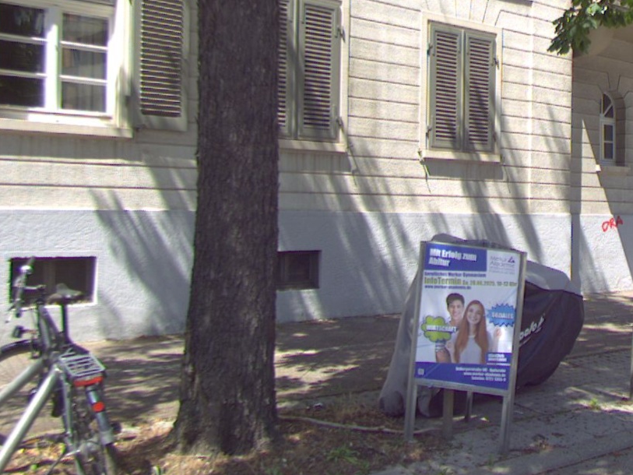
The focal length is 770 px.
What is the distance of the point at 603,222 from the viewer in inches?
490

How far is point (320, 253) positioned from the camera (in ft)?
31.6

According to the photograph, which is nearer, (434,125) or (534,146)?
(434,125)

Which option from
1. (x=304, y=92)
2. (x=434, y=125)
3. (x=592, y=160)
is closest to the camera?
(x=304, y=92)

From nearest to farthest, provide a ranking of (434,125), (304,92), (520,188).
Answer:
(304,92) → (434,125) → (520,188)

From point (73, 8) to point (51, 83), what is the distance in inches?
32.6

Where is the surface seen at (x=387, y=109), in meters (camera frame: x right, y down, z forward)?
(0.92, -1.59, 10.00)

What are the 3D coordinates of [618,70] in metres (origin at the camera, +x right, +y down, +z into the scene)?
(5.17, -2.77, 12.52)

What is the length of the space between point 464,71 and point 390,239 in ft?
8.32

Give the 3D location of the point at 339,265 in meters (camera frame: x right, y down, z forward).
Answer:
(0.30, 0.33, 9.70)

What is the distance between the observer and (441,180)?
10.5 m

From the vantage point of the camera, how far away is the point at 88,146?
8.36 meters

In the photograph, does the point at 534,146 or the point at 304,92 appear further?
the point at 534,146

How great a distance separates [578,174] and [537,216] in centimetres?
144

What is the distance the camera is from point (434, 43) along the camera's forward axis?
1030cm

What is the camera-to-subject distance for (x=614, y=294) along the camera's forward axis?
11815 millimetres

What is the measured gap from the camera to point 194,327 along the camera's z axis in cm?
883

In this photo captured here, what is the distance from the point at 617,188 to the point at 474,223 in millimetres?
3529

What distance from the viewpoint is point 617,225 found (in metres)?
12.6

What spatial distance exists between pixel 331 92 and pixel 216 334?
3.14 meters

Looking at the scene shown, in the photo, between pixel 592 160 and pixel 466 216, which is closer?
pixel 466 216

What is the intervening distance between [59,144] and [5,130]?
0.48m

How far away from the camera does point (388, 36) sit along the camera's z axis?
9.95m
